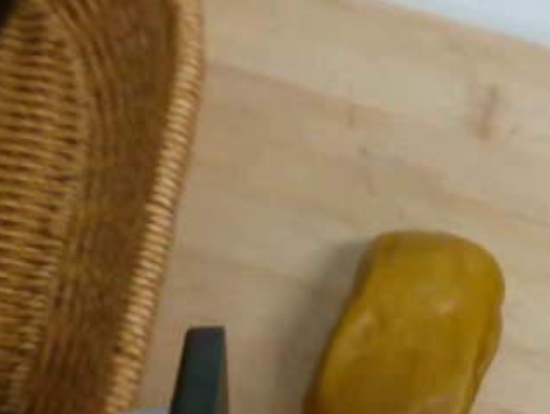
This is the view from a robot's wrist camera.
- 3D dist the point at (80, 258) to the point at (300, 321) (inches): 3
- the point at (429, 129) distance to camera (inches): 16
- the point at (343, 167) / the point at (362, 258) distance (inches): 2
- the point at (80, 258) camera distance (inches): 15
